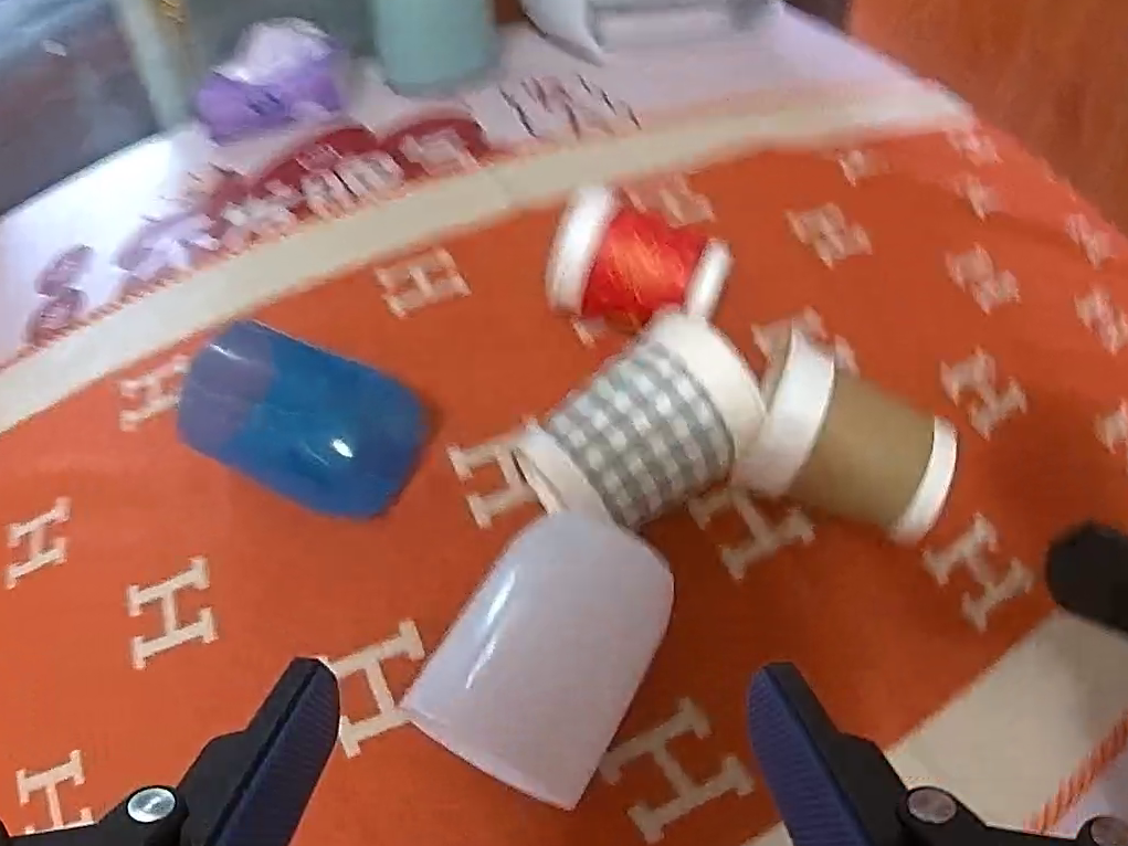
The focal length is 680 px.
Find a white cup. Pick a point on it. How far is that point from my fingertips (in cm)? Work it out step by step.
Where the fingertips would meet: at (547, 658), depth ≈ 13.1 cm
White cup: at (529, 686), depth ≈ 20.8 cm
Forward = object depth - fingertip depth = 20.8 - 13.1 = 7.7 cm
Right of the fingertips ≈ -0.6 cm
Down from the fingertips ≈ 3.0 cm
Straight-line distance = √(forward² + right² + down²) = √(7.7² + (-0.6)² + 3.0²) = 8.3 cm
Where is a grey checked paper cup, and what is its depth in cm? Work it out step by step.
Pixel: (659, 427)
Edge pixels: (563, 510), (740, 354)
Size in pixels = √((740 - 563)² + (510 - 354)²) = 236 px
Real size ≈ 9.2 cm
Distance = focal length · real size / size in pixels = 680 · 9.2 / 236 = 26.5 cm
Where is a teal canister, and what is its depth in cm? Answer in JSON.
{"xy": [431, 8], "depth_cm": 47.9}
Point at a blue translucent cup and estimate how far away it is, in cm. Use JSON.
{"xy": [296, 418], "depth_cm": 27.4}
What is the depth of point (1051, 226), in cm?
42.3
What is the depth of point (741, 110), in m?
0.508
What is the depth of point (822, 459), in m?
0.250
